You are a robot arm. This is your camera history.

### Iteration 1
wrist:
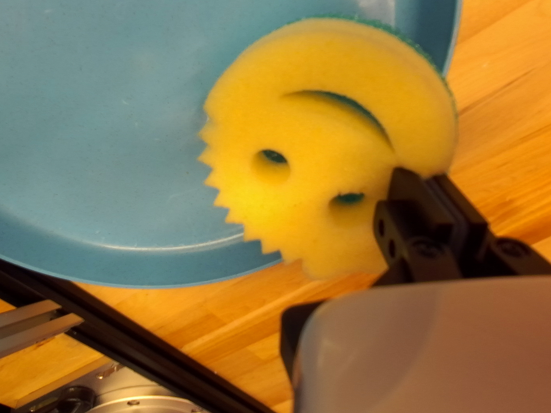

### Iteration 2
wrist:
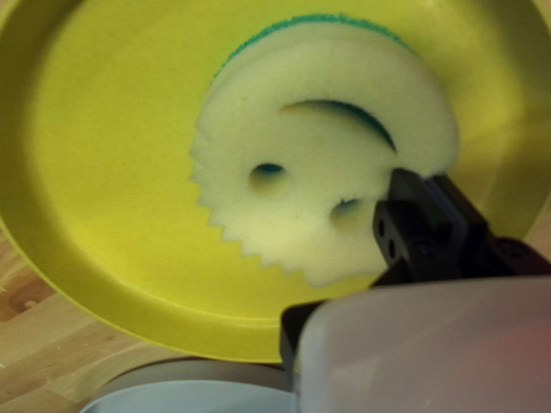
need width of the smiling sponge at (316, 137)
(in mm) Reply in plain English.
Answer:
It's about 76 millimeters across.
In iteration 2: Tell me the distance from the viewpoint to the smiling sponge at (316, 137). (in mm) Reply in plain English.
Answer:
Looks like 144 millimeters.
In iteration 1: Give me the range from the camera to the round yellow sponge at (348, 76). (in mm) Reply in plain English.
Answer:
Maybe 131 millimeters.
